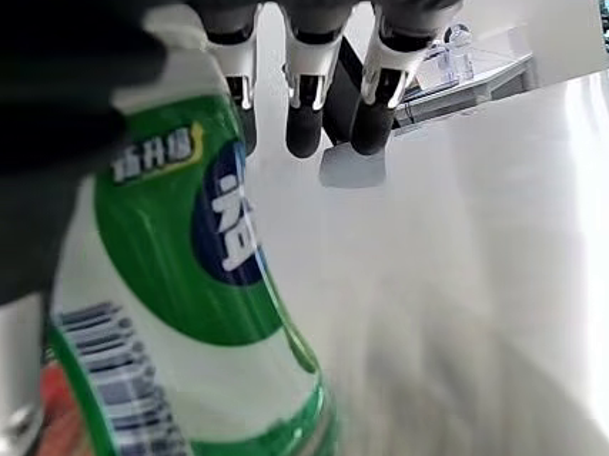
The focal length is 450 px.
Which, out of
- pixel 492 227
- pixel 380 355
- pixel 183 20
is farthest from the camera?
pixel 492 227

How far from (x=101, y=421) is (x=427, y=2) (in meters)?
0.103

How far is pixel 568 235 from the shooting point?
6.51 inches

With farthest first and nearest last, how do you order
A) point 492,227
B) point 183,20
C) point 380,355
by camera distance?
point 492,227 > point 380,355 > point 183,20

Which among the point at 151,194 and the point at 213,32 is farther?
the point at 213,32

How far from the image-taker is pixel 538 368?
107 mm

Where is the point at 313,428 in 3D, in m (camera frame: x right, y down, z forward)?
(0.002, 0.041, 0.093)

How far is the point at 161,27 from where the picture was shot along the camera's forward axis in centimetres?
6.6

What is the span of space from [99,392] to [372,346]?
7.8 cm

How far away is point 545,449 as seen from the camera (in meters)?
0.087

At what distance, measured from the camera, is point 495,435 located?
0.305 feet

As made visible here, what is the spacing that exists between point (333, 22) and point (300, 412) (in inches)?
4.03

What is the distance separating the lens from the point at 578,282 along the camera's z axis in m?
0.136

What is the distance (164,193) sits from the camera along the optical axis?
0.074 metres

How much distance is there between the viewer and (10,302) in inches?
2.29

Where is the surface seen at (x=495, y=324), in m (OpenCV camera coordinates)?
(0.052, 0.026, 0.127)

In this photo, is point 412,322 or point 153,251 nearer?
point 153,251

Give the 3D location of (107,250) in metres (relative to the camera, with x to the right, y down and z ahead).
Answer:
(-0.033, 0.004, 0.074)

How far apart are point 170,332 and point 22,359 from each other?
24 mm

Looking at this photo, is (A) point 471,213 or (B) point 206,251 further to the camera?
(A) point 471,213

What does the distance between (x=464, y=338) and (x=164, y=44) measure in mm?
105

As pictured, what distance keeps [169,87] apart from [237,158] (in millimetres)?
18

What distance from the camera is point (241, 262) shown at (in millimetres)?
83
